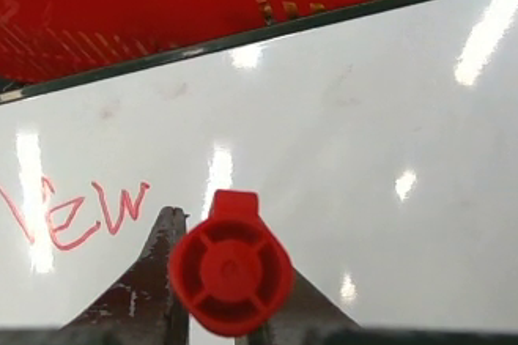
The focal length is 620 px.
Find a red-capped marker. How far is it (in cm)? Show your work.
Position in the image: (229, 268)
Edge pixels: (189, 231), (284, 300)
Size in pixels = √((284 − 189)² + (300 − 231)²) = 117 px
True size ≈ 1.5 cm
Depth = focal length × true size ÷ size in pixels = 620 × 1.5 ÷ 117 = 7.9 cm
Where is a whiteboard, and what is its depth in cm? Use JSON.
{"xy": [492, 158], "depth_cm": 22.7}
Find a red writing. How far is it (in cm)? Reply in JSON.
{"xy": [68, 235], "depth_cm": 28.2}
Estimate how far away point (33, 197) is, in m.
0.286
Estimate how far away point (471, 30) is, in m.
0.231
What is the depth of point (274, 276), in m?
0.078
